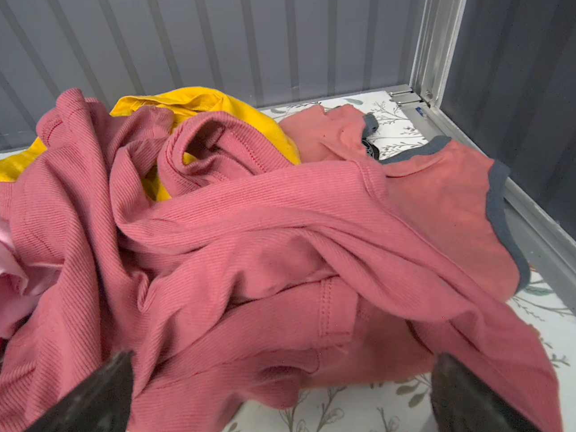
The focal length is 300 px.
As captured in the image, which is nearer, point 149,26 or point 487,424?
point 487,424

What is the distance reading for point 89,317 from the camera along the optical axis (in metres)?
0.165

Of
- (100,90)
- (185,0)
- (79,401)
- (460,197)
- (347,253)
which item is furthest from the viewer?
(100,90)

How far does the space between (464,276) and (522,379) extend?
57mm

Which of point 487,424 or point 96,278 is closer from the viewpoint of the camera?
point 487,424

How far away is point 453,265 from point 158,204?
0.178 m

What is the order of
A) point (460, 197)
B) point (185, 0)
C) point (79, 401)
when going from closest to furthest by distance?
point (79, 401) < point (460, 197) < point (185, 0)

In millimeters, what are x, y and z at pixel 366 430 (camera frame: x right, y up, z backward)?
(43, -110, -173)

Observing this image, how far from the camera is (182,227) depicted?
0.182 metres

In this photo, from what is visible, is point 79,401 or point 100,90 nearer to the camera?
point 79,401

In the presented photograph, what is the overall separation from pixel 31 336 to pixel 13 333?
0.076 ft

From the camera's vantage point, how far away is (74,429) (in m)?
0.069

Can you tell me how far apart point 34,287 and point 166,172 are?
11.7 cm

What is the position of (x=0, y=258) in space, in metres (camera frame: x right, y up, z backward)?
(-0.175, -0.024, -0.183)

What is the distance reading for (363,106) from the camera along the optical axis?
398mm

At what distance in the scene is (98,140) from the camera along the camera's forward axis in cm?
21.6

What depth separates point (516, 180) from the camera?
1.122ft

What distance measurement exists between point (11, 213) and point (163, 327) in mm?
140

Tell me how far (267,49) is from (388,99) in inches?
7.10

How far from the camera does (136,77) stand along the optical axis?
0.409 metres

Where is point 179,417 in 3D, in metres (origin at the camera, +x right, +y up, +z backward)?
(-0.058, -0.100, -0.167)

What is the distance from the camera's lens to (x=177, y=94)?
33.3 centimetres

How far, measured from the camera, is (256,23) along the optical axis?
383 mm
